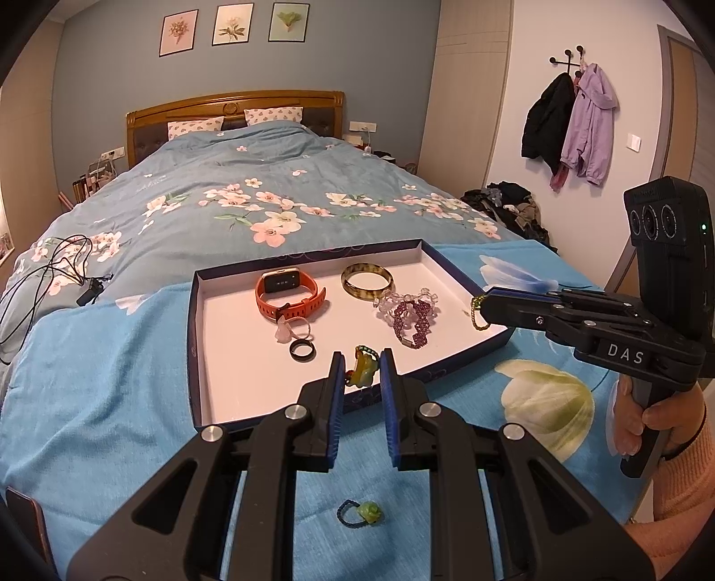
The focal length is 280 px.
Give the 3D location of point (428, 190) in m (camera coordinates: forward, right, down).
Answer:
(1.037, 0.272, -0.394)

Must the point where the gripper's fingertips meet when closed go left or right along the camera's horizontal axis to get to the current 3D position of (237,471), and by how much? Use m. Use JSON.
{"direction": "left", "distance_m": 0.037}

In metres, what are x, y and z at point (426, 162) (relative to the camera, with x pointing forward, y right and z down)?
(2.427, 0.639, -1.215)

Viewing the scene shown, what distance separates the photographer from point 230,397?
18.6cm

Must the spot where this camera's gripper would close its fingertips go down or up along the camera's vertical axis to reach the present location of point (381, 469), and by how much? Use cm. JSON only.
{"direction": "down", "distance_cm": 8.8}

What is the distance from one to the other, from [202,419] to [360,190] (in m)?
0.926

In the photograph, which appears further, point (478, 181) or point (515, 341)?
point (478, 181)

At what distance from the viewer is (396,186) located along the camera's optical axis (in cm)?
103.6

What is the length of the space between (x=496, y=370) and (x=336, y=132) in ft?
7.319

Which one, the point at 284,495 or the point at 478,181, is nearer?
the point at 284,495

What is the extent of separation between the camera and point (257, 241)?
1.595 feet

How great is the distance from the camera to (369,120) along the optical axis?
210.8 centimetres

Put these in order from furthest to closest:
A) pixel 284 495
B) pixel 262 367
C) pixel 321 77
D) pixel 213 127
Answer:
pixel 321 77
pixel 213 127
pixel 262 367
pixel 284 495

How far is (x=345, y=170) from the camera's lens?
1.159m

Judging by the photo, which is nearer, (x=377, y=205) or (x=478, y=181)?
(x=377, y=205)

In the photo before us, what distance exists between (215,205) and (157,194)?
36.7 cm

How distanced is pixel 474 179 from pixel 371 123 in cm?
102.4

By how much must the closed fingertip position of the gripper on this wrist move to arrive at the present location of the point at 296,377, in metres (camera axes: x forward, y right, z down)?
(0.081, -0.051, 0.038)

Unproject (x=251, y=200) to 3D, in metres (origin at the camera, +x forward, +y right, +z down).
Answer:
(0.649, -0.282, -0.227)

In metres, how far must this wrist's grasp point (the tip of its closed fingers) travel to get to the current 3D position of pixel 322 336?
0.127

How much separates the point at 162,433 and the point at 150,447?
16 millimetres

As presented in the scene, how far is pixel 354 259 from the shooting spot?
1.125ft

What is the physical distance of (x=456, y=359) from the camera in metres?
0.217

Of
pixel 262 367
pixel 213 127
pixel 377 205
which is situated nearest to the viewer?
pixel 262 367

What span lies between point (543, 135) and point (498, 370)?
159.9cm

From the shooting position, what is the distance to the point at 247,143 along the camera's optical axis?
1445 mm

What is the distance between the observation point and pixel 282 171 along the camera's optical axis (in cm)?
103.6
